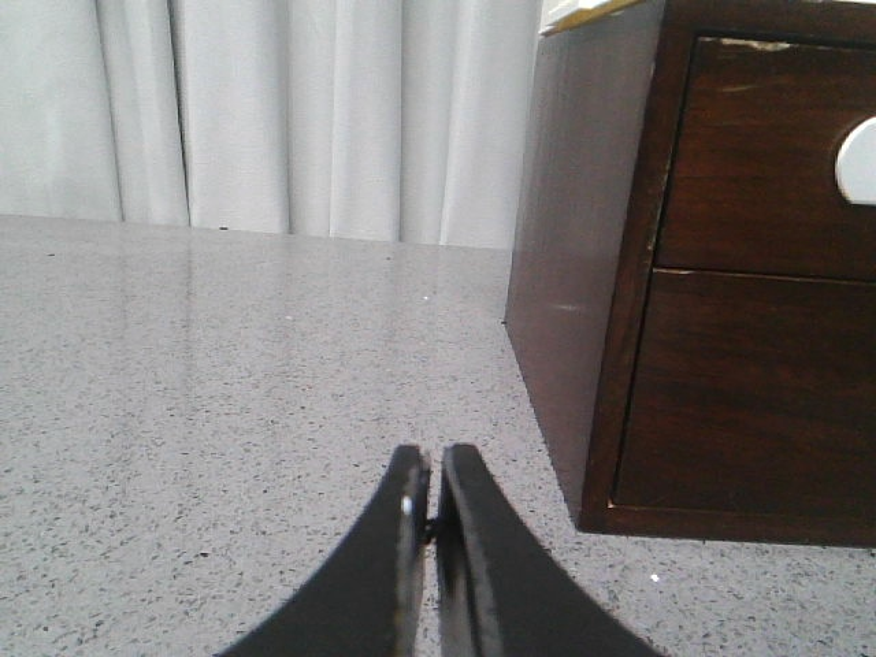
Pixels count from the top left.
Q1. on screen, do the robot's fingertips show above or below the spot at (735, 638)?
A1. In the 2D image, the robot's fingertips are above the spot at (735, 638).

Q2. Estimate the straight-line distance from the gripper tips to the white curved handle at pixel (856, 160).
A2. 8.1in from the fingertips.

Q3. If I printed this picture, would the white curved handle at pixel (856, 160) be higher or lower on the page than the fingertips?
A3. In the picture, the white curved handle at pixel (856, 160) appears higher than the fingertips.

